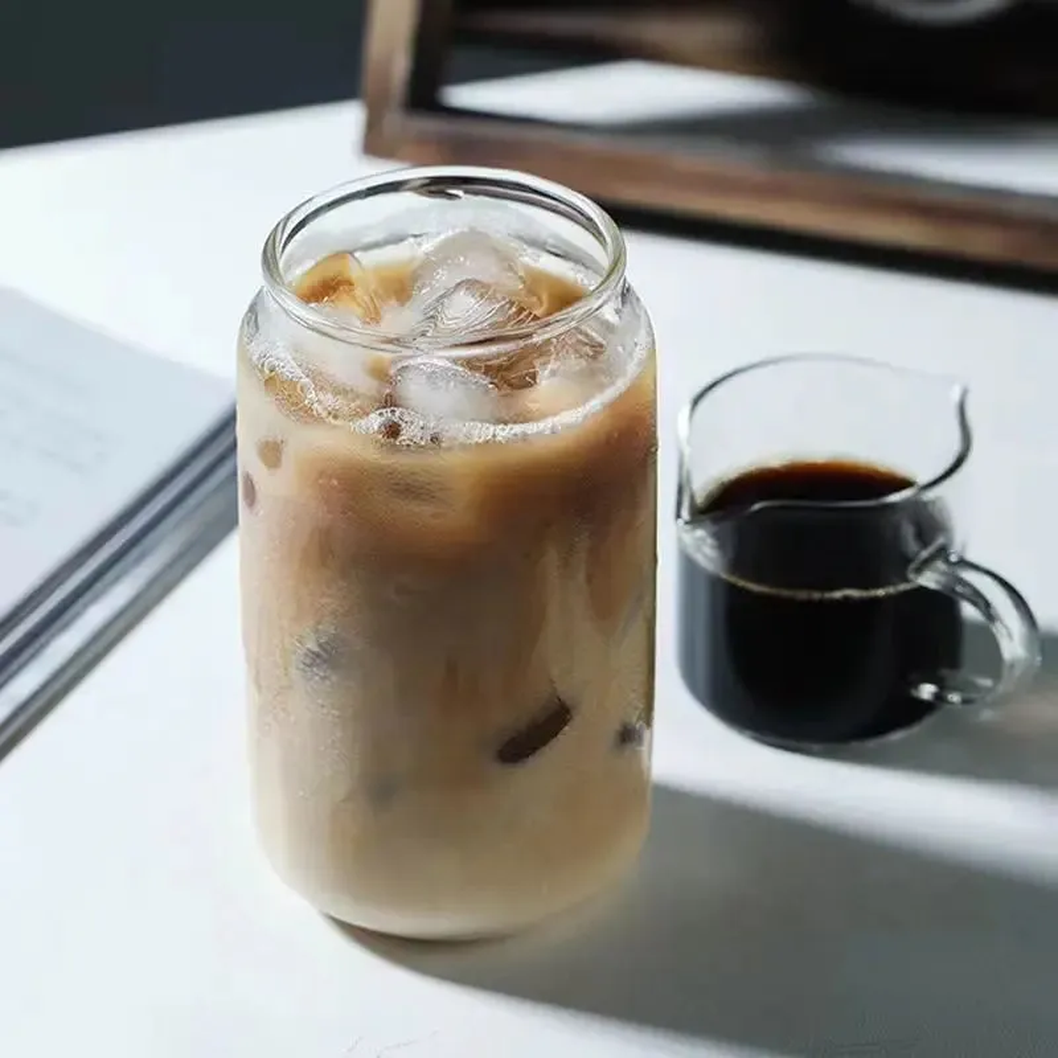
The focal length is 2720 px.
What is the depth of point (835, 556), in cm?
53.2
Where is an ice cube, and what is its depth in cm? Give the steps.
Location: (467, 290)
Edge pixels: (392, 316), (523, 274)
Apparent size = √((523 - 392)² + (316 - 274)²) = 138 px
Actual size ≈ 2.4 cm
Depth = focal length · actual size / apparent size = 2720 · 2.4 / 138 = 47.3 cm
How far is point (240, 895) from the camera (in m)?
0.518
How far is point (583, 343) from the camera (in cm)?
46.2
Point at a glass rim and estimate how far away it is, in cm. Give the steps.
Location: (448, 189)
Edge pixels: (261, 261), (623, 242)
Apparent size = √((623 - 261)² + (261 - 242)²) = 362 px
Actual size ≈ 6.4 cm
Depth = focal length · actual size / apparent size = 2720 · 6.4 / 362 = 48.1 cm
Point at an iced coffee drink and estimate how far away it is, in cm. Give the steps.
Location: (450, 550)
Edge pixels: (445, 169), (455, 936)
Apparent size = √((455 - 445)² + (936 - 169)²) = 767 px
Actual size ≈ 13.2 cm
Depth = focal length · actual size / apparent size = 2720 · 13.2 / 767 = 46.8 cm
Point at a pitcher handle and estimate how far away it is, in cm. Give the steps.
Location: (999, 622)
Edge pixels: (956, 552), (1005, 697)
Apparent size = √((1005 - 956)² + (697 - 552)²) = 153 px
Actual size ≈ 3.0 cm
Depth = focal length · actual size / apparent size = 2720 · 3.0 / 153 = 53.3 cm
